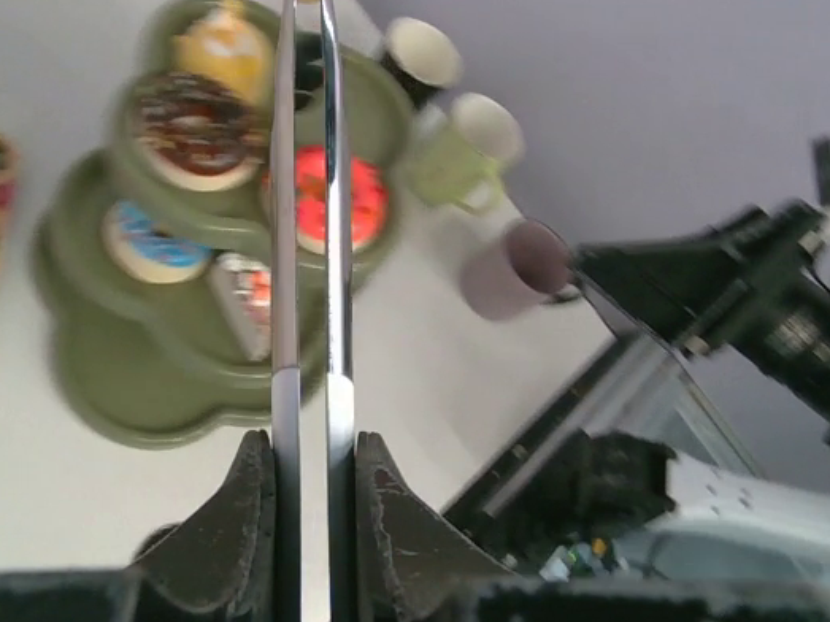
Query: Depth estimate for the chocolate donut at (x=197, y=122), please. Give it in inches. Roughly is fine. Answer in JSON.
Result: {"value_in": 15}
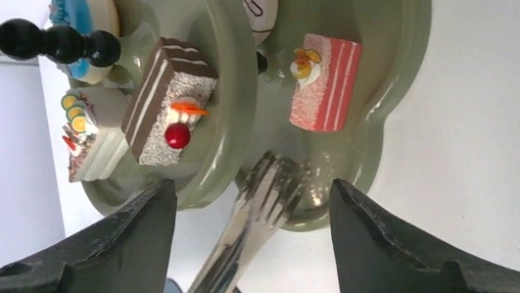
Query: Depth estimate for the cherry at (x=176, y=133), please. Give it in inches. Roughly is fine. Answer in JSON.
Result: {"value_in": 8}
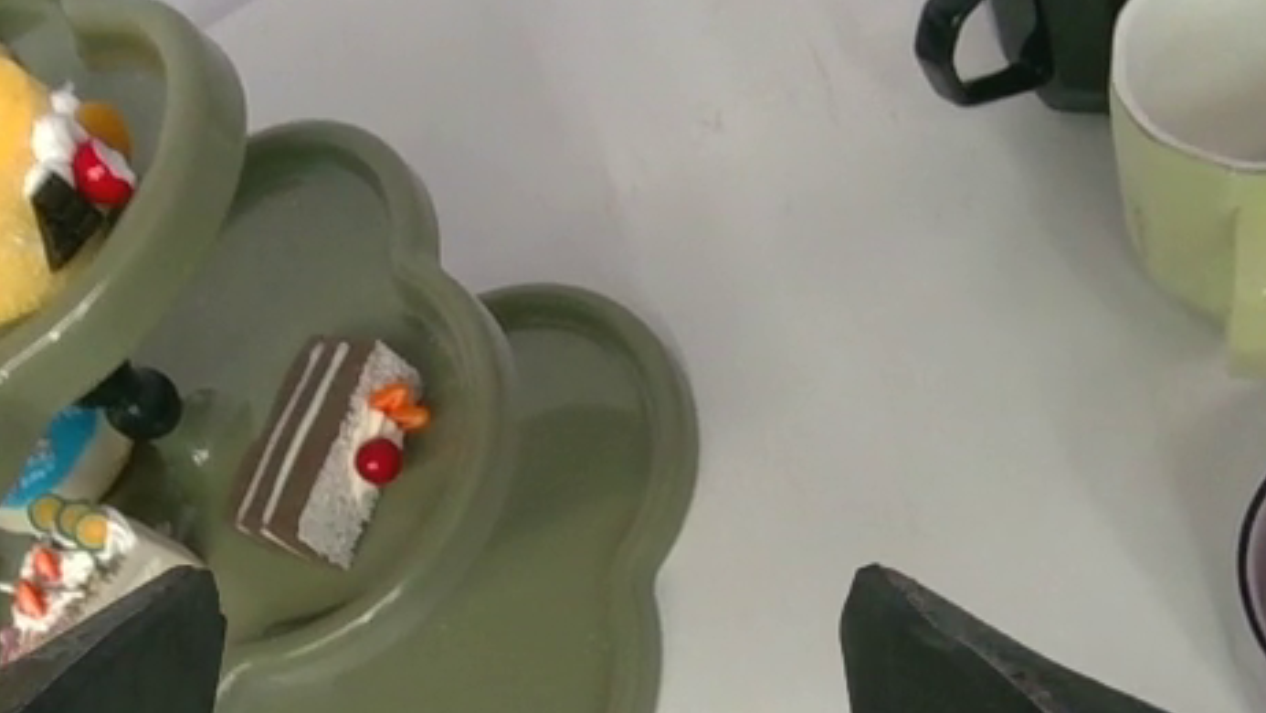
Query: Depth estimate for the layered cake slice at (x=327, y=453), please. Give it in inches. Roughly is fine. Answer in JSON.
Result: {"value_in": 13}
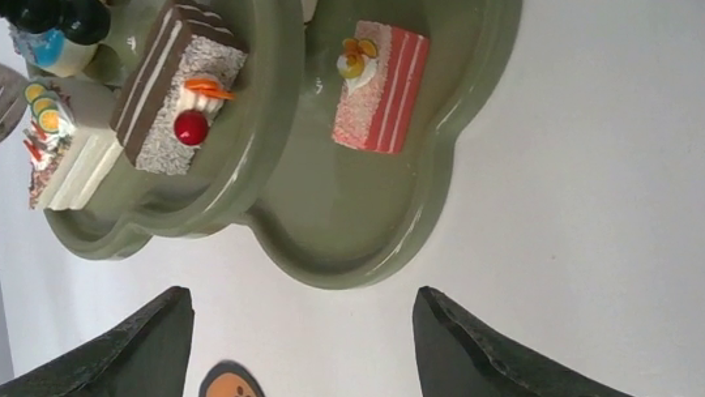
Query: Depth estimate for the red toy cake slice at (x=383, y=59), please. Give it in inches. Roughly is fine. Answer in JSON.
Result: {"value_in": 11}
